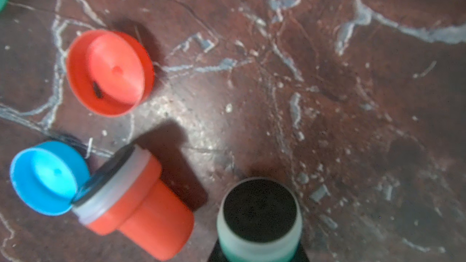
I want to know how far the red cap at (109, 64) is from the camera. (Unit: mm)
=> Roughly 84mm
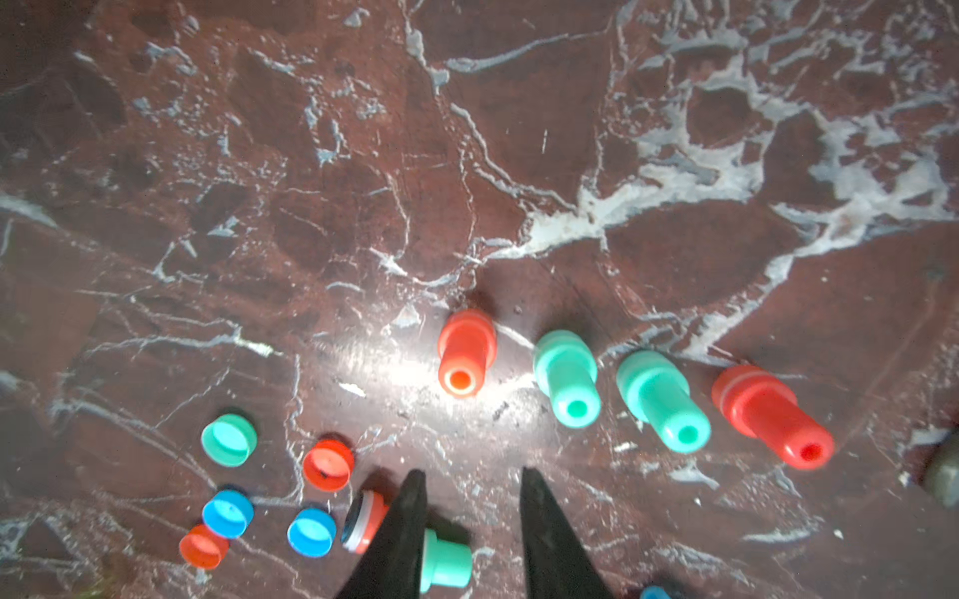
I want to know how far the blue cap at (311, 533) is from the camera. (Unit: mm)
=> Roughly 203mm
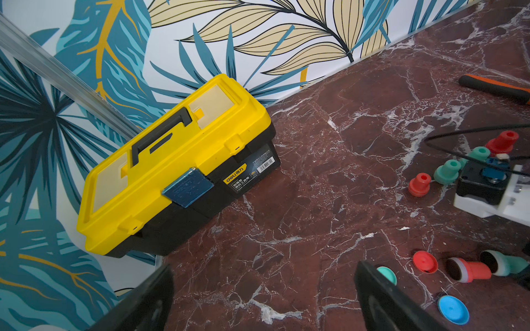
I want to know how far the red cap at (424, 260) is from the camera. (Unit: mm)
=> Roughly 261mm
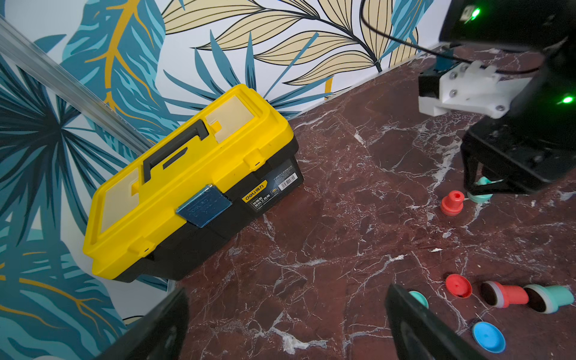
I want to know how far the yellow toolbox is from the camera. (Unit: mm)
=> Roughly 299mm
